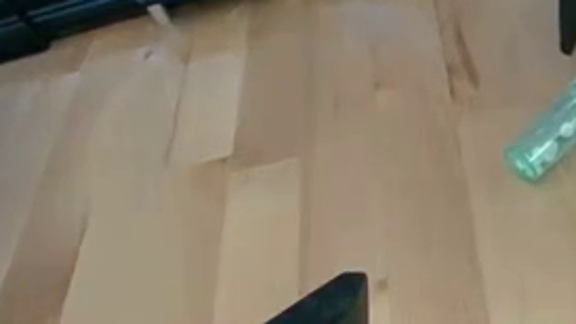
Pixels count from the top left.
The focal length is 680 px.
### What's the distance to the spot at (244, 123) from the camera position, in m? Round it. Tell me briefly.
From the lens, the spot at (244, 123) is about 0.46 meters away.

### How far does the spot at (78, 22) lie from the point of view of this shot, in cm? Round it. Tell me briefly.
The distance from the camera to the spot at (78, 22) is 62 centimeters.

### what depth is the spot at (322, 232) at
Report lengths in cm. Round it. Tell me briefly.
The spot at (322, 232) is at a depth of 37 centimeters.

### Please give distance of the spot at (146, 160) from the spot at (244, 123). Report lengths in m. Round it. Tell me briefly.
The 3D distance between the spot at (146, 160) and the spot at (244, 123) comes to 0.07 meters.

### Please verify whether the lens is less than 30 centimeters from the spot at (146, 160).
no

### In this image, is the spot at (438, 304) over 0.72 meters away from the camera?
no

